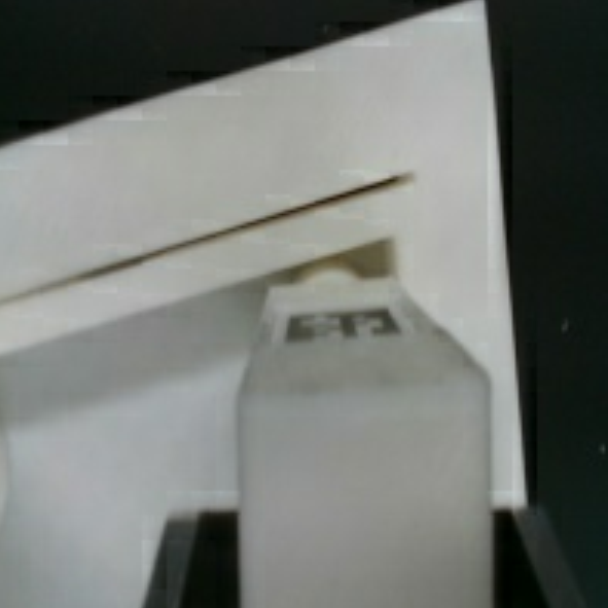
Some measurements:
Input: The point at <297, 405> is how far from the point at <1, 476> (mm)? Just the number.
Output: 125
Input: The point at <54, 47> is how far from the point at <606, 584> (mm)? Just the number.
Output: 195
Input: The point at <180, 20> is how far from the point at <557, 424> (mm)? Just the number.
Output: 135
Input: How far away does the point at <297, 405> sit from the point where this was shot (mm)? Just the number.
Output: 61
